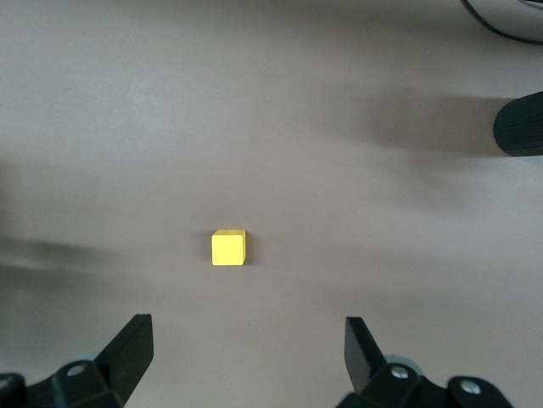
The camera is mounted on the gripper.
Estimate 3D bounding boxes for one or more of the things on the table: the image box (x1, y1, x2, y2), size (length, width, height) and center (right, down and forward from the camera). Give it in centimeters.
yellow cube: [211, 230, 246, 266], [5.2, 5.0, 5.0], [-6.7, 6.9, 54.9] cm

